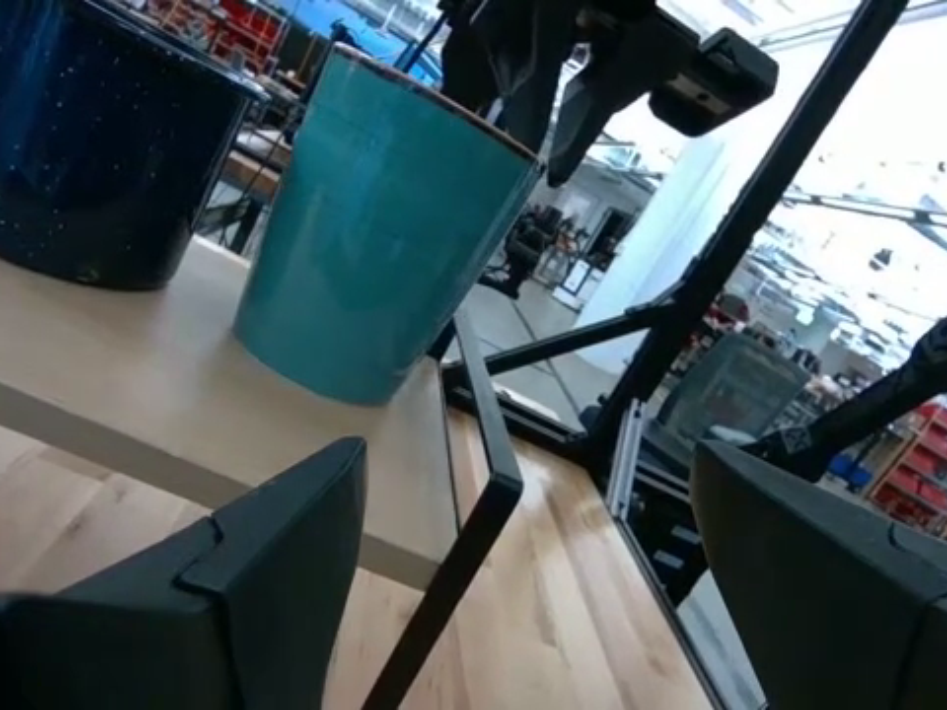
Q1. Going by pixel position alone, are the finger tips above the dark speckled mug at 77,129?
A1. no

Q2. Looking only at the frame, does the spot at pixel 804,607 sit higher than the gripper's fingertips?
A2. no

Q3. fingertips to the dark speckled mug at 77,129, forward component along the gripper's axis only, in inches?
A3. 4.8 in

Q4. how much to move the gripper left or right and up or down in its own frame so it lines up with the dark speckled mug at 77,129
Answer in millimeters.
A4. 143 mm left and 56 mm up

